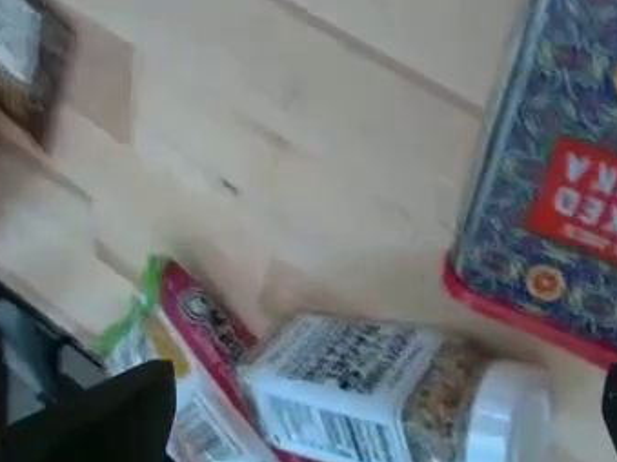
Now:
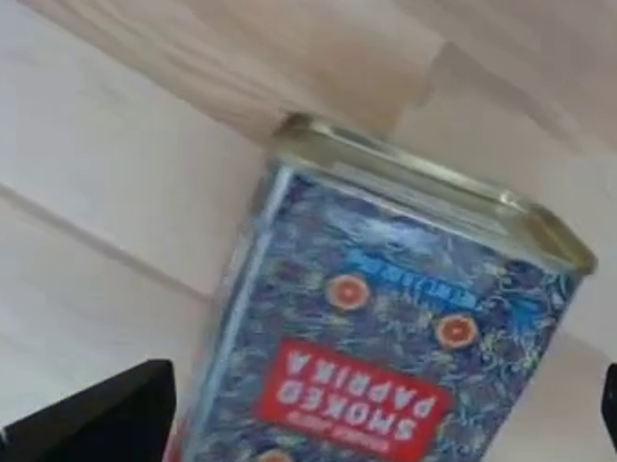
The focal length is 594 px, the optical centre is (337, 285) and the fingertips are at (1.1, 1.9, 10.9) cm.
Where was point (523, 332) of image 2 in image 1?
out of view
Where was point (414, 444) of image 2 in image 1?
out of view
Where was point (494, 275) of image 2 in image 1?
out of view
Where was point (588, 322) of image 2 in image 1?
out of view
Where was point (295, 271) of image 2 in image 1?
[574, 57]
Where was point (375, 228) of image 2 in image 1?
out of view
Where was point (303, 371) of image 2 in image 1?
[581, 178]
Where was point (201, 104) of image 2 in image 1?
out of view
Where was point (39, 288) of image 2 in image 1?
[348, 115]
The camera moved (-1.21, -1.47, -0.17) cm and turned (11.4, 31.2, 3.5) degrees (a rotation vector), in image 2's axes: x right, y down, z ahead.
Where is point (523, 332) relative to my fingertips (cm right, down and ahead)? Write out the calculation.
Match in image 1: out of view, so can't triangulate
Depth by eye ≈ 11.3 cm
Right of the camera = (x − centre x) × depth / focal length = (523 − 337) × 11.3 / 594 = 3.5 cm
Down from the camera = (y − centre y) × depth / focal length = (332 − 285) × 11.3 / 594 = 0.9 cm
From the fingertips = (right, down, depth) − fingertips = (3.5, 0.9, 11.3) − (1.1, 1.9, 10.9) = (2.4, -1.0, 0.4) cm
Would the fingertips close on that exact spot? maybe
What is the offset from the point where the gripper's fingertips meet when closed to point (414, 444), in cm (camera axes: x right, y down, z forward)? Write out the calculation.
Match in image 1: out of view, so can't triangulate
Depth by eye ≈ 12.7 cm
Right of the camera = (x − centre x) × depth / focal length = (414 − 337) × 12.7 / 594 = 1.6 cm
Down from the camera = (y − centre y) × depth / focal length = (444 − 285) × 12.7 / 594 = 3.4 cm
From the fingertips = (right, down, depth) − fingertips = (1.6, 3.4, 12.7) − (1.1, 1.9, 10.9) = (0.5, 1.5, 1.8) cm
Would the fingertips close on that exact spot? no
